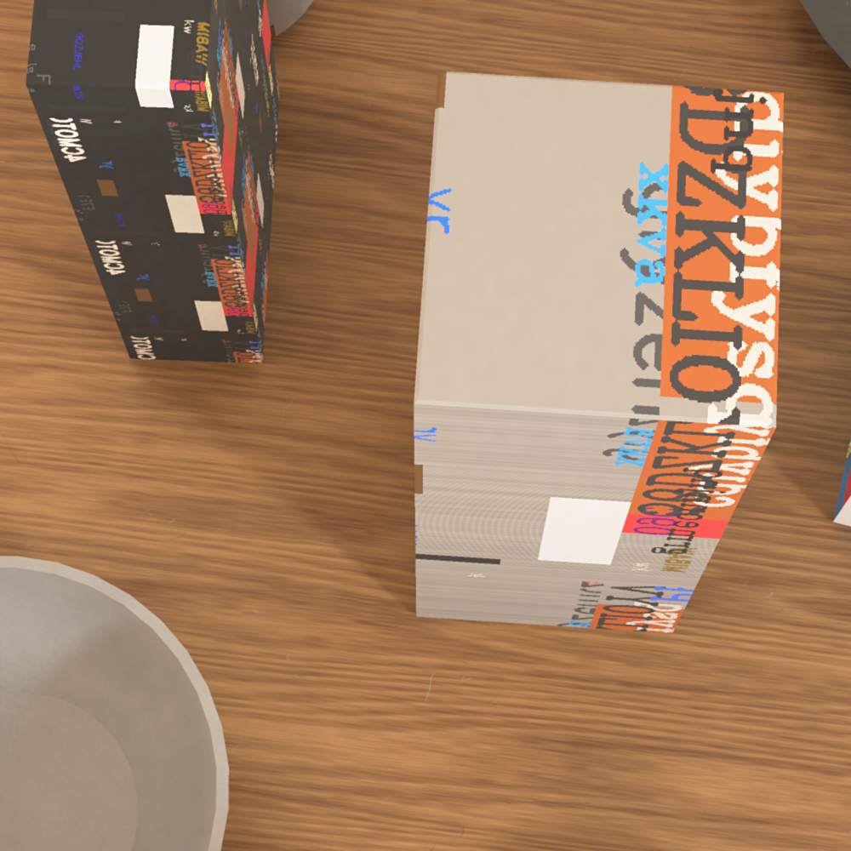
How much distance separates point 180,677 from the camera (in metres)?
0.579

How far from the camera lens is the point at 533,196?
0.449 metres

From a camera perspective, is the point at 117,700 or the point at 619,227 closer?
the point at 619,227

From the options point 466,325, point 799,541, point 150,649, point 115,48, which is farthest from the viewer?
point 799,541

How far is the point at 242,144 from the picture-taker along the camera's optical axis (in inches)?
21.92

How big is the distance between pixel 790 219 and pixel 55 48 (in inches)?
10.15

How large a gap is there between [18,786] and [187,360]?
12.7 cm

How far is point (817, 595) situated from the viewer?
622 mm

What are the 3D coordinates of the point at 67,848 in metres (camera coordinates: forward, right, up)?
(0.597, -0.094, -0.111)

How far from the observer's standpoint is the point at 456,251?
446 mm

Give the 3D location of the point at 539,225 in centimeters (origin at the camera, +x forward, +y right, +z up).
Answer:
(44.7, 2.3, 3.9)

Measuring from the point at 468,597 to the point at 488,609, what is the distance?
0.54 inches

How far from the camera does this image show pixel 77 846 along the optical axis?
597 millimetres

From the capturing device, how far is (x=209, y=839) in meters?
0.563

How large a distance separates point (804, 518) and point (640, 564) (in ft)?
0.321

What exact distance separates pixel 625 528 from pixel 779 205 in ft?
0.318

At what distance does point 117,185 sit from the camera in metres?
0.522

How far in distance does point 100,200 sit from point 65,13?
0.064m

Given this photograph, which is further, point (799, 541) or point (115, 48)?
point (799, 541)

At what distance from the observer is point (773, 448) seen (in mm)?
634

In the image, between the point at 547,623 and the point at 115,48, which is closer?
the point at 115,48

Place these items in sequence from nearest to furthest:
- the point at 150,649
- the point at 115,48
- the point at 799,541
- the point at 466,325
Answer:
1. the point at 466,325
2. the point at 115,48
3. the point at 150,649
4. the point at 799,541

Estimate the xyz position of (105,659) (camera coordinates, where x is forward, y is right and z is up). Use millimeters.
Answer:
(599, -85, -62)
